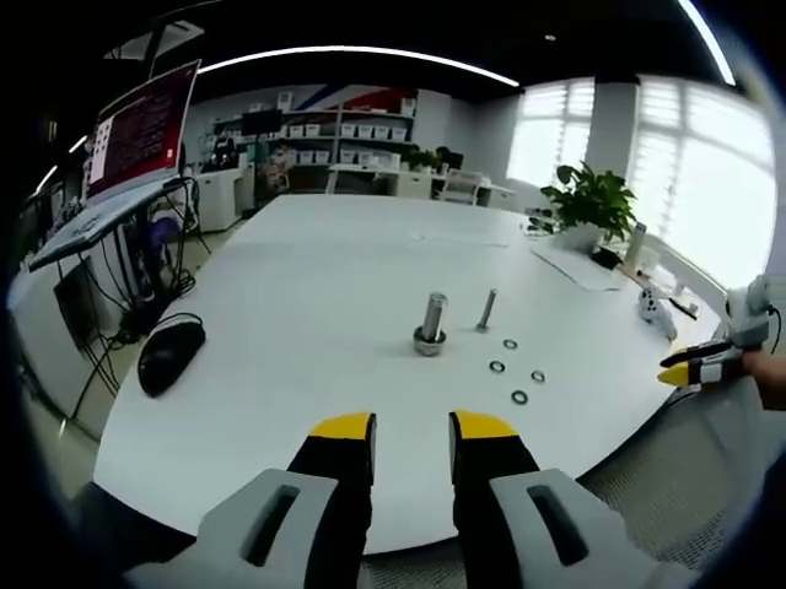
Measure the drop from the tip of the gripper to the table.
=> 9.3 cm
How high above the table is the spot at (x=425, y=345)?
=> 1.5 cm
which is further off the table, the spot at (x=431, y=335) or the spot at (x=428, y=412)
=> the spot at (x=431, y=335)
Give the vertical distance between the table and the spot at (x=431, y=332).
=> 2.7 cm
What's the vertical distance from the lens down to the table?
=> 20.1 cm
